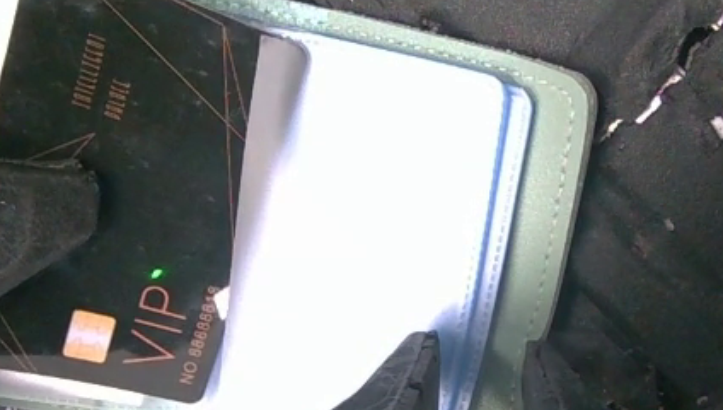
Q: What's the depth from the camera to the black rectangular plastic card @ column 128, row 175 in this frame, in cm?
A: About 16.3 cm
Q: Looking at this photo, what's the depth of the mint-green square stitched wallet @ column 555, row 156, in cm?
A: About 13.2 cm
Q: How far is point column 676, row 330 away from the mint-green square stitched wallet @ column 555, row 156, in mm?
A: About 40 mm
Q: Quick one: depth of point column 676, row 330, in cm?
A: About 13.1 cm
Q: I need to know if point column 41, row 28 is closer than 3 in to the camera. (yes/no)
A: No
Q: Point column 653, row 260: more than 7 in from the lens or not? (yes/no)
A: No
